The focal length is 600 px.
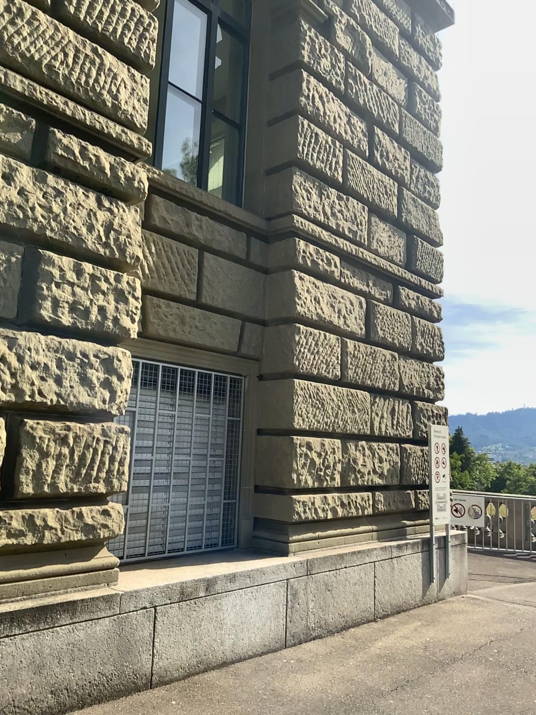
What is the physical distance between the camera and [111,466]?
3.80 metres

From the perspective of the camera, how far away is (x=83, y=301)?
3.78 meters

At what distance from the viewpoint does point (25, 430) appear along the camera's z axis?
3420 millimetres

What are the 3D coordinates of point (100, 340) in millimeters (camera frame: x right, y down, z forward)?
(-1067, -58, 3832)

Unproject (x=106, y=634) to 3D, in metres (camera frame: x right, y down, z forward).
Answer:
(-0.95, 1.67, 3.51)

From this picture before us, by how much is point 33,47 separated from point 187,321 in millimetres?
2221

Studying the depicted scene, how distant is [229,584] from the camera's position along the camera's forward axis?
4.30 meters

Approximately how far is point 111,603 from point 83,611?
181mm

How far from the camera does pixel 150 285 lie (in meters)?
4.55

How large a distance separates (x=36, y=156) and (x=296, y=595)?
3.70 metres

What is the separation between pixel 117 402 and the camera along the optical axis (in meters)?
3.87

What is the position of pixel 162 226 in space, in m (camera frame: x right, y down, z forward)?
(-0.83, -0.98, 4.72)

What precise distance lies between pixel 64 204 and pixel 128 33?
4.82 ft

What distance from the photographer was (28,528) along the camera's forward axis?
339 centimetres

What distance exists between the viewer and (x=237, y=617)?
430 cm

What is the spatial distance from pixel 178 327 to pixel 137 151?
139 cm

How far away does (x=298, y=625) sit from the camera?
4746 millimetres
